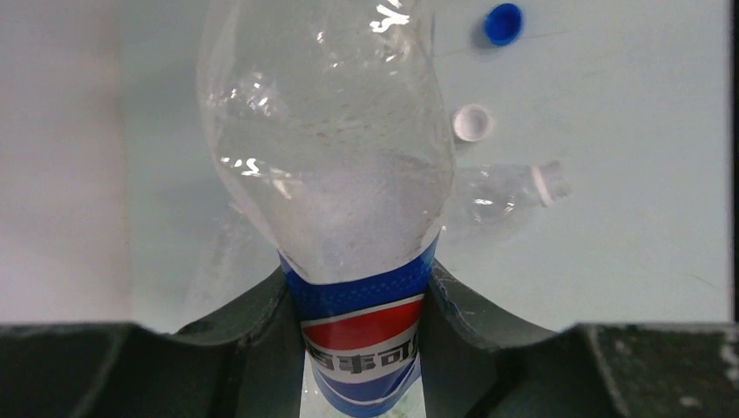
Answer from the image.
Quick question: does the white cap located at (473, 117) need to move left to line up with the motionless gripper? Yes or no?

yes

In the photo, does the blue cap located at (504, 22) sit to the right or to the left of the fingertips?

right

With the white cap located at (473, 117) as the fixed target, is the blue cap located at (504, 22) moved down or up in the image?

down

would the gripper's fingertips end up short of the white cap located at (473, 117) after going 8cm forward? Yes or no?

yes

